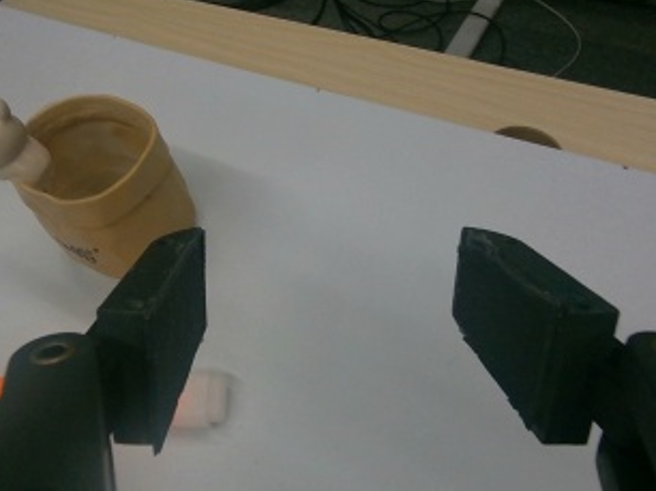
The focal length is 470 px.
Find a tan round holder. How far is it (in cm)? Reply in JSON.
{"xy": [108, 200], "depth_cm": 20.3}
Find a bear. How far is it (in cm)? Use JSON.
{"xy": [1, 146], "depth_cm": 19.9}
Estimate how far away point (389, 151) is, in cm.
29.7
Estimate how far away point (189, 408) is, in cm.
22.0
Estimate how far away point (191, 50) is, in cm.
41.0
